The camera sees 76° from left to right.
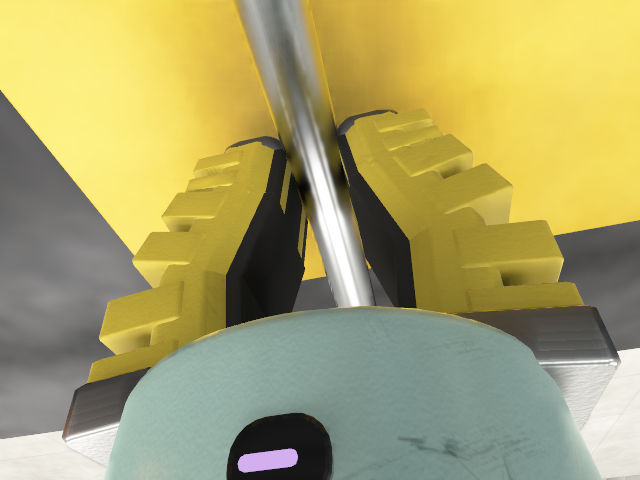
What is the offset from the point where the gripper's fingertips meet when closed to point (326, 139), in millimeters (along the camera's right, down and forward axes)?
(1, -13, -11)

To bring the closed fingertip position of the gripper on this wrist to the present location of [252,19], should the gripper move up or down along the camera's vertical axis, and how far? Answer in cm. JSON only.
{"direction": "up", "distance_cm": 3.2}

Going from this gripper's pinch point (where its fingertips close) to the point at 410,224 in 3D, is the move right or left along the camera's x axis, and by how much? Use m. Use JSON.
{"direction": "right", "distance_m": 0.017}

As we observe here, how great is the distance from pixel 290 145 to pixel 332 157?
12mm

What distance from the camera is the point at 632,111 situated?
5.56 inches

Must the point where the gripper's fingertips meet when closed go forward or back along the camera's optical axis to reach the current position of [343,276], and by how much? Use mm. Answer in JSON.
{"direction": "forward", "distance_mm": 28}

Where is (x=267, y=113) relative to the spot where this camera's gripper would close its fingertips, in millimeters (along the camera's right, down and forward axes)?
(-18, -28, 18)

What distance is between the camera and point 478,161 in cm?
15.3

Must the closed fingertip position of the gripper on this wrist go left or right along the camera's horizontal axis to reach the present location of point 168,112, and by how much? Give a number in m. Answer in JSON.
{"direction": "left", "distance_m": 0.050}

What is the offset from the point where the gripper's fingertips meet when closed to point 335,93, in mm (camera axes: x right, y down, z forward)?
(4, -34, 14)

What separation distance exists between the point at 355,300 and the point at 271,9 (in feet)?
0.34

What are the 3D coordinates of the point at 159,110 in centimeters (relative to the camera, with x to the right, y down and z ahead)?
(-5.2, -4.2, 13.3)

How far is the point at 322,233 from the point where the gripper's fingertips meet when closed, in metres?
0.02

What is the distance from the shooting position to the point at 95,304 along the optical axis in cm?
21.0

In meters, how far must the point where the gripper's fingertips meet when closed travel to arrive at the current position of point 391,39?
0.05

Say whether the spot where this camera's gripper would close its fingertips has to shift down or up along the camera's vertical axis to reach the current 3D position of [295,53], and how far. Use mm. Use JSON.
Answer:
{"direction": "up", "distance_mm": 28}

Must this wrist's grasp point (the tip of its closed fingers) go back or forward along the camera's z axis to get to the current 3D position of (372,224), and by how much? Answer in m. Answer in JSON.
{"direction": "back", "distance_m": 0.028}

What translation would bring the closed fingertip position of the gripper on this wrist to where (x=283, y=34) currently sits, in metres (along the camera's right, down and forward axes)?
(-0.008, -0.030, -0.031)

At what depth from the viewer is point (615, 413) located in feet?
8.91
